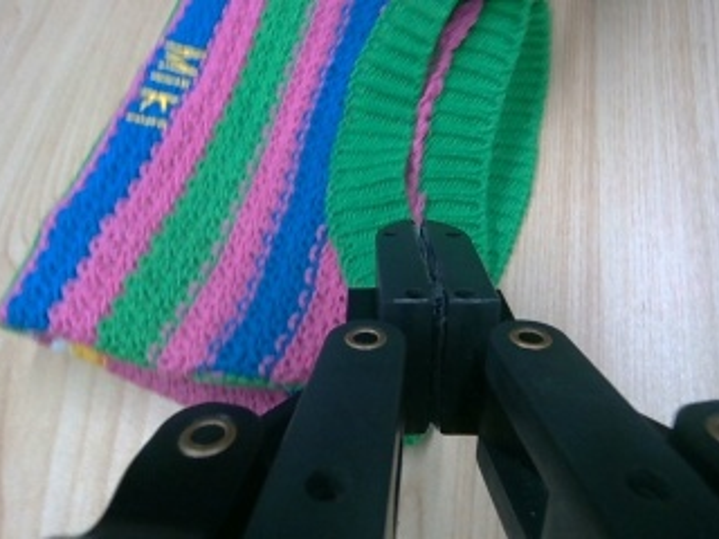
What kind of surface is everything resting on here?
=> It is resting on a pale surface with a wood-grain look.
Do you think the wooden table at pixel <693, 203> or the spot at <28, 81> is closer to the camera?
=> the wooden table at pixel <693, 203>
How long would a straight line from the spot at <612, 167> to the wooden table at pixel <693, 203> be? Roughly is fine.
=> 1 in
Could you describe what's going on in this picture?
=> A black two-jawed gripper reaches in from the bottom of the view, over a knitted item with pink, green and blue stripes. The knit has a ribbed green border and some yellow stitching on one blue stripe, and it lies on a light wood-look surface.
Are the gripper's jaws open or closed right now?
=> Closed, or very nearly so
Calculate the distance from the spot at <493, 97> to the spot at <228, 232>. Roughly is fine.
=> 4 in
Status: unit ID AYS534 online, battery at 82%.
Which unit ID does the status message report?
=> The unit ID reported is AYS534.
